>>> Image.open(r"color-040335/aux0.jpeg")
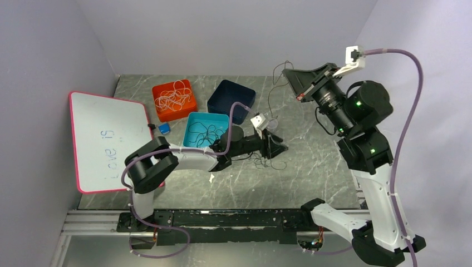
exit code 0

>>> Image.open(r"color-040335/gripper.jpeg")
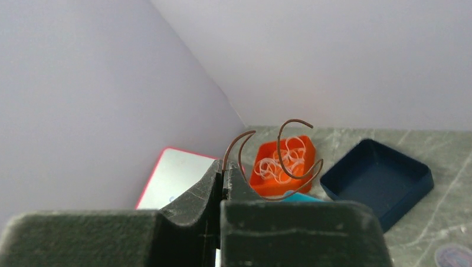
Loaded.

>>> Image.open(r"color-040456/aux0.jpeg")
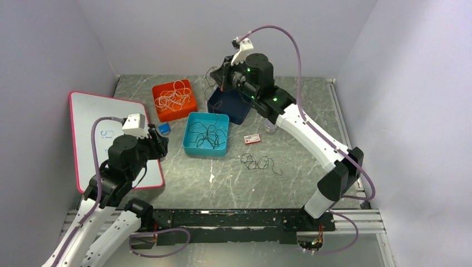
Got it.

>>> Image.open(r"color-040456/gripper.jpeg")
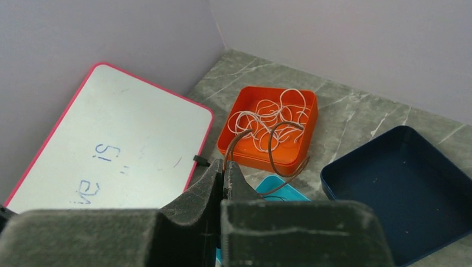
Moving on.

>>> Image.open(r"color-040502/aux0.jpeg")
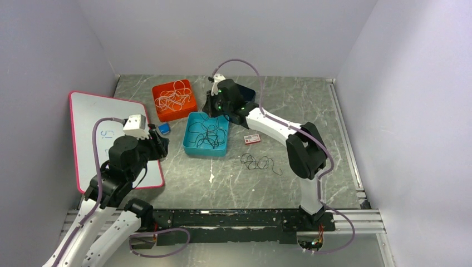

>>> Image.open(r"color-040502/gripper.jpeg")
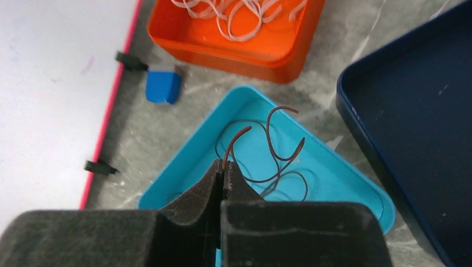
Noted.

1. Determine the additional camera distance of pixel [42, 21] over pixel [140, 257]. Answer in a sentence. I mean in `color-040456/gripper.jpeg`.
The distance from the camera to pixel [42, 21] exceeds that to pixel [140, 257] by 44.9 cm.
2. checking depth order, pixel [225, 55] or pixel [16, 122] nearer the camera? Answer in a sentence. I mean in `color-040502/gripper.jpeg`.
Between pixel [225, 55] and pixel [16, 122], the one that comes first in depth is pixel [225, 55].
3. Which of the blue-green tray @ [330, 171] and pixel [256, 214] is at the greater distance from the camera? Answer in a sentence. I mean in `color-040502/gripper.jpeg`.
Comparing pixel [256, 214] and the blue-green tray @ [330, 171], the more distant object is the blue-green tray @ [330, 171].
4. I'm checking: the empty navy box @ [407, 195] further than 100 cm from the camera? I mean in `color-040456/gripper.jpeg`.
No.
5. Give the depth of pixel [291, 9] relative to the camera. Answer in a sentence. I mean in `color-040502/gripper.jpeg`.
Pixel [291, 9] lies at roughly 30.6 cm from the camera.
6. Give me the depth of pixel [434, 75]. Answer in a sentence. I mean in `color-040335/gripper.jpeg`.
In camera coordinates, pixel [434, 75] has a depth of 55.5 cm.
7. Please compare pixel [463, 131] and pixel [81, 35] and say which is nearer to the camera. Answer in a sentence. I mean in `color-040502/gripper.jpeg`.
Pixel [463, 131] and pixel [81, 35] differ in depth, and the closer of them is pixel [463, 131].
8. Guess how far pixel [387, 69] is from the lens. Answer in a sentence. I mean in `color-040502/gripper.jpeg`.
Looking through the camera, pixel [387, 69] is about 25.7 cm away.
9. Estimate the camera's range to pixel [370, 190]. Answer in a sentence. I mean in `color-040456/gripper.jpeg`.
The distance between the camera and pixel [370, 190] comes out to 46.5 cm.
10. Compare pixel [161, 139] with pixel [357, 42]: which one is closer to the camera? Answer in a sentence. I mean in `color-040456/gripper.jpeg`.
Of pixel [161, 139] and pixel [357, 42], the camera is closer to pixel [357, 42].
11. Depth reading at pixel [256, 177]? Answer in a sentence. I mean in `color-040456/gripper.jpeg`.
The camera is separated from pixel [256, 177] by 55.8 cm.
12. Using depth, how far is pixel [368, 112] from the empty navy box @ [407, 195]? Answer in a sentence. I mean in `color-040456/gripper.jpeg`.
The distance from pixel [368, 112] to the empty navy box @ [407, 195] is 18.9 cm.
